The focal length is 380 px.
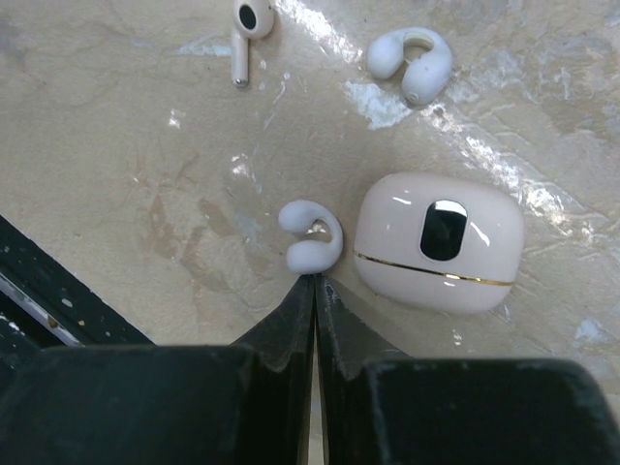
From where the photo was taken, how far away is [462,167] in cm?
13.5

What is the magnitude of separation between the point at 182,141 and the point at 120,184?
35mm

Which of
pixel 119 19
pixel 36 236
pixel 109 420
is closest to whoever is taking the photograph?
pixel 109 420

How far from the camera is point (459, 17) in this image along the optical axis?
0.416ft

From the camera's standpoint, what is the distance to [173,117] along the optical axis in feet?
0.500

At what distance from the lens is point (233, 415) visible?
0.103 ft

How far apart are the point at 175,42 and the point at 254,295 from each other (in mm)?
105

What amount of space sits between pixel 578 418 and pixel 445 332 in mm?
120

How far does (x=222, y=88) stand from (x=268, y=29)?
28 millimetres

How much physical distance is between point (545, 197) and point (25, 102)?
0.214 m

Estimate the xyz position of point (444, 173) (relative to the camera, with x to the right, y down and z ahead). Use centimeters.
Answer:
(4.5, -2.3, 13.6)

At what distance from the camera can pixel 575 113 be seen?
0.125 m

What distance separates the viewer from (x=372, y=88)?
13.6 cm

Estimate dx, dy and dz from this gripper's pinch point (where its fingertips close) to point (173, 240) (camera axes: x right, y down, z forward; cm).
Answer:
(-6.0, -1.7, 1.2)

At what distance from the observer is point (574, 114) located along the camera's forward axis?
125 mm

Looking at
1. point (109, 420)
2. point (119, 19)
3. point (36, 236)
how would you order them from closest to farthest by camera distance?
1. point (109, 420)
2. point (119, 19)
3. point (36, 236)

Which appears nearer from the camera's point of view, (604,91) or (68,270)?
(604,91)

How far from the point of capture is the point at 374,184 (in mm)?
130

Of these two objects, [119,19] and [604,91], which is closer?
[604,91]

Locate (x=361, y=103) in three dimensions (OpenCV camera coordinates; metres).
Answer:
(0.016, -0.049, 0.138)

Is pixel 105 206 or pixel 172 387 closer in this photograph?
pixel 172 387

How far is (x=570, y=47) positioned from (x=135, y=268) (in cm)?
18.5

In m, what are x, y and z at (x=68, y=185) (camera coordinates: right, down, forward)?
(-0.111, -0.023, 0.167)

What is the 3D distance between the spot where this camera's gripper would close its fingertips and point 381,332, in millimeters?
33

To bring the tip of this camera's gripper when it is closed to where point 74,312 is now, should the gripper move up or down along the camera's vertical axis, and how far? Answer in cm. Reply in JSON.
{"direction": "down", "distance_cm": 1.9}

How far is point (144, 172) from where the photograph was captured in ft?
0.521

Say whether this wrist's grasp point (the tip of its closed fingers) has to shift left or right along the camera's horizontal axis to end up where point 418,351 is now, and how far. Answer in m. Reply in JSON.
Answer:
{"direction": "right", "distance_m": 0.041}
